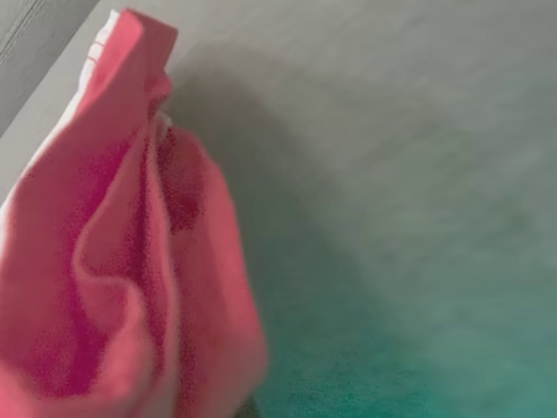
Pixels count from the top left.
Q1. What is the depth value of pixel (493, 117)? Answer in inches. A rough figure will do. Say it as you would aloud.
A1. Four inches

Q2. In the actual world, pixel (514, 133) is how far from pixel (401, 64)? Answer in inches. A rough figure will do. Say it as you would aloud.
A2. One inch

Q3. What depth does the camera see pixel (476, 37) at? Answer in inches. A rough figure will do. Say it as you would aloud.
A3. Four inches

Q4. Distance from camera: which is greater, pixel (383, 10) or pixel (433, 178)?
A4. Pixel (383, 10)

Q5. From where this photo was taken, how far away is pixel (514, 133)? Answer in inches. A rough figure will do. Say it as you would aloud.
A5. Four inches

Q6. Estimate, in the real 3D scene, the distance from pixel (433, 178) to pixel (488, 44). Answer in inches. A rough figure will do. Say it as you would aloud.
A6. One inch

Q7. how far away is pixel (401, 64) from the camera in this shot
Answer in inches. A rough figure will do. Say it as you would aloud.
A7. Five inches

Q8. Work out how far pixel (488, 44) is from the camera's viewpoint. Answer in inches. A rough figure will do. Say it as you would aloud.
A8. Four inches

